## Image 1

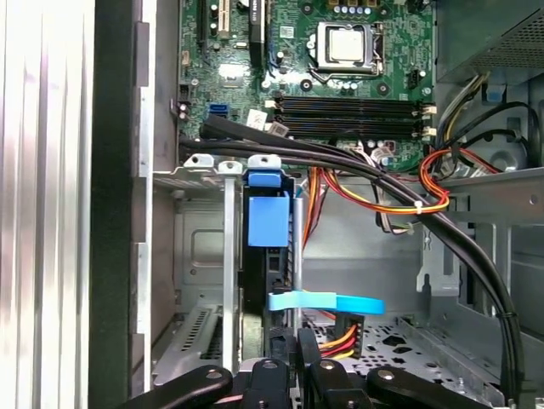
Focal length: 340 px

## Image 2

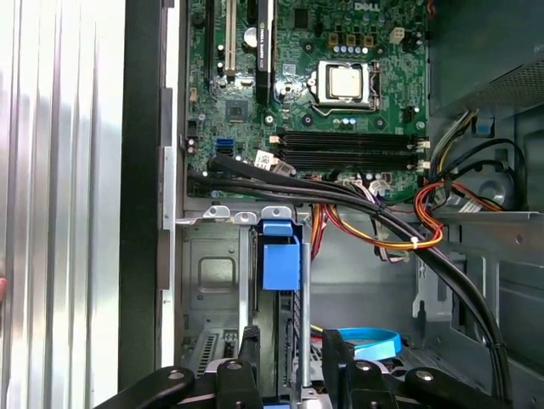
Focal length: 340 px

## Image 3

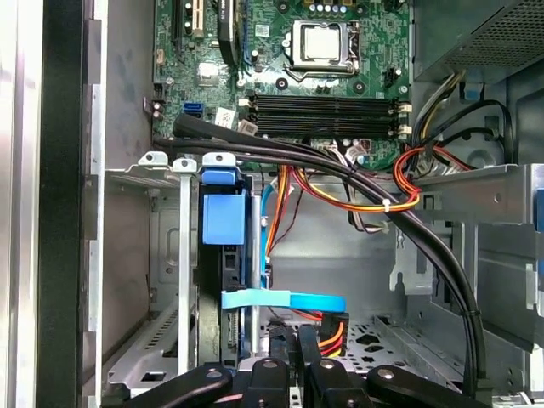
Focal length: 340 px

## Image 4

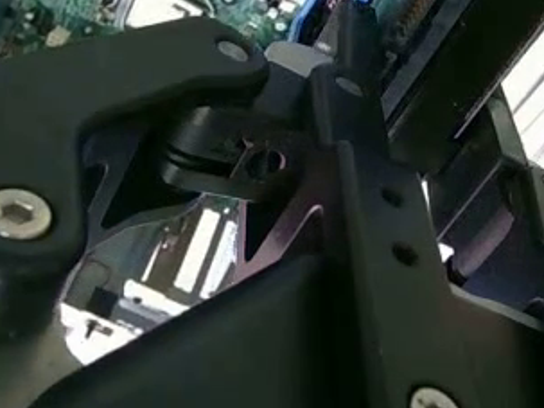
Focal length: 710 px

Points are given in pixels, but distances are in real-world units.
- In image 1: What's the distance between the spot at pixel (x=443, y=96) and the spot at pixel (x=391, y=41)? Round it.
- 0.08 m
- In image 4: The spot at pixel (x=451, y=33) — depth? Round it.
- 0.13 m
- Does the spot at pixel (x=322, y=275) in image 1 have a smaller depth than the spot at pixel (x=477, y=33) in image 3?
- no
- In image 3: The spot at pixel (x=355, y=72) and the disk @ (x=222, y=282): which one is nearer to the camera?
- the disk @ (x=222, y=282)
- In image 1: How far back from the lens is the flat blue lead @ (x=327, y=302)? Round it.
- 0.17 m
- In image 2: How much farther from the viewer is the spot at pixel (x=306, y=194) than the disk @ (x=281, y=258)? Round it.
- 0.08 m
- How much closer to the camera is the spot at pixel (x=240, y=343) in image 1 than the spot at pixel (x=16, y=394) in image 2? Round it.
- 0.15 m
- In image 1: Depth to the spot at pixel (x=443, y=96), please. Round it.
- 0.34 m
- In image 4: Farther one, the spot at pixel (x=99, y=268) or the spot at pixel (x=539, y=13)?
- the spot at pixel (x=99, y=268)
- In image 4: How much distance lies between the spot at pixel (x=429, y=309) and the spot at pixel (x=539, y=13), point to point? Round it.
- 0.07 m
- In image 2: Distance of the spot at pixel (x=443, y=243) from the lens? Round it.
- 0.32 m
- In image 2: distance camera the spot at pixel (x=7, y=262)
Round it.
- 0.33 m
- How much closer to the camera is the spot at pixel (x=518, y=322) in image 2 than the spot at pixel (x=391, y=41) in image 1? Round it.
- 0.04 m
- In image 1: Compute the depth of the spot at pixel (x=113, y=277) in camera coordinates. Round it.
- 0.16 m
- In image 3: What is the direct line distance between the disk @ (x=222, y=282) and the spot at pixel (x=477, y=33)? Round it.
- 0.26 m
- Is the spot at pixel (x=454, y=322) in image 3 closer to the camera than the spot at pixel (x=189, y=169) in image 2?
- yes
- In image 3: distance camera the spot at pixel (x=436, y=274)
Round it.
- 0.30 m
